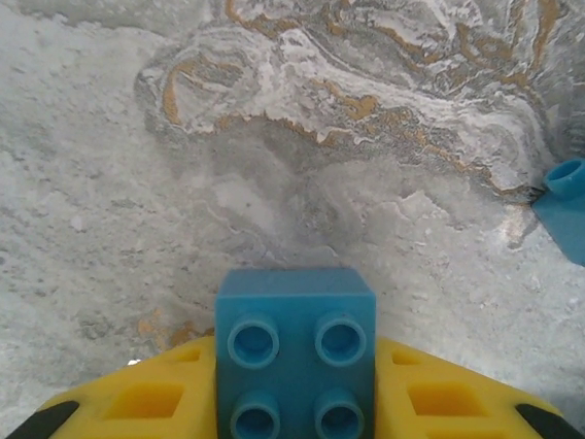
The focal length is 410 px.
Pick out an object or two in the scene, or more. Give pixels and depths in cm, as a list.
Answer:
- blue brick (295, 324): 7.7 cm

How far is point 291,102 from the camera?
3.74 inches

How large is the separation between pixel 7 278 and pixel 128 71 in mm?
58

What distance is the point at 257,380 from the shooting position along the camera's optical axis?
78mm

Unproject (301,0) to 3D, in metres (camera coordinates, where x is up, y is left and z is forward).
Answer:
(0.051, -0.002, 0.092)

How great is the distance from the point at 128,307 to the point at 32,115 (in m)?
0.05

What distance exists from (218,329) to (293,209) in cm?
3.4

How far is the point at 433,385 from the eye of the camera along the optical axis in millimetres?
69

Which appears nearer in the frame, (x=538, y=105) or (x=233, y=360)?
(x=233, y=360)

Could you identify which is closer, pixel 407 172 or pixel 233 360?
pixel 233 360

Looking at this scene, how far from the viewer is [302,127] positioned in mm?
96

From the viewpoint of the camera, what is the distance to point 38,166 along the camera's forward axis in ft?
0.31

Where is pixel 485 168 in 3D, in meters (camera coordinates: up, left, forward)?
(0.013, -0.048, 0.099)

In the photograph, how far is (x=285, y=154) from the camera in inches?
3.79

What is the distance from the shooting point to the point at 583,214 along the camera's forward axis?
8.4cm

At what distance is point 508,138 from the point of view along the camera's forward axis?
0.10m

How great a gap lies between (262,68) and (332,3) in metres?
0.02
